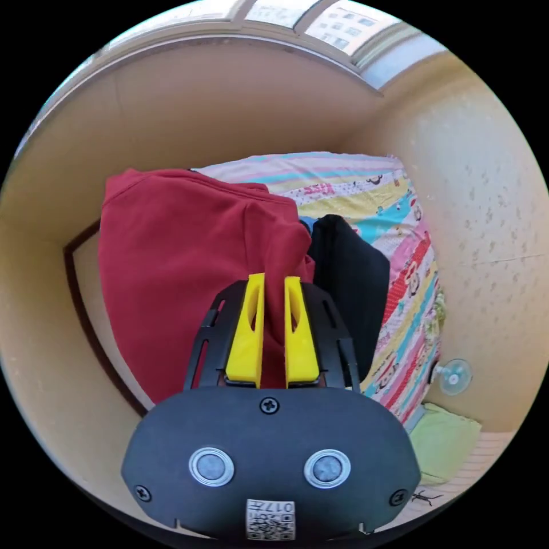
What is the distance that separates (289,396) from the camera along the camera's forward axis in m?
0.05

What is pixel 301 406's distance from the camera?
47 millimetres
